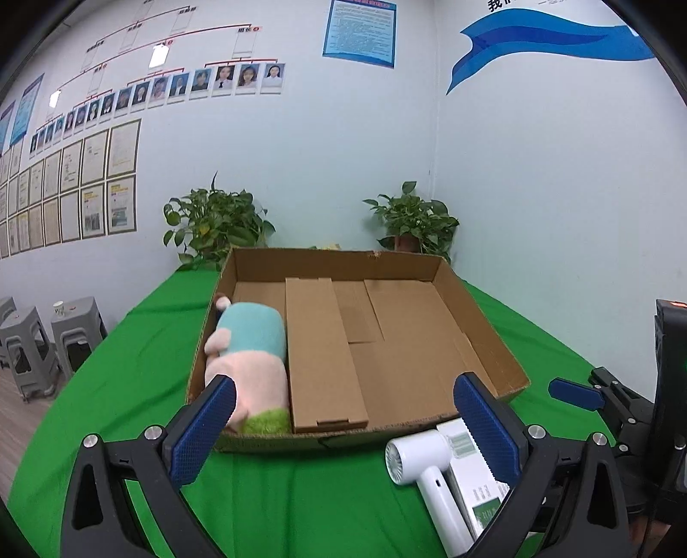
- I'd like to know which is nearer the camera: point 459,231 or point 211,492.
- It looks like point 211,492 is nearer.
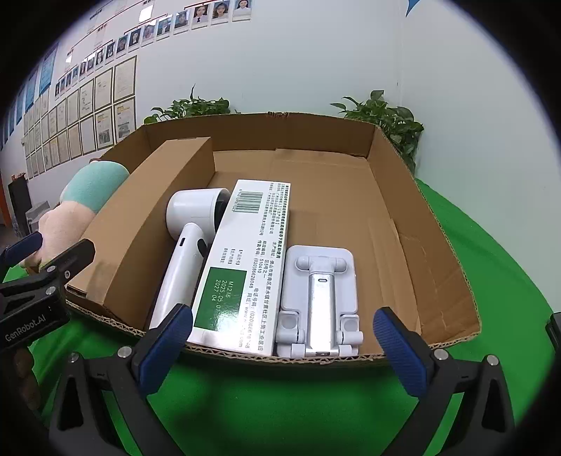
- I'd like to know which is nearer the camera: point 400,323 or point 277,308.
- It looks like point 400,323 is nearer.
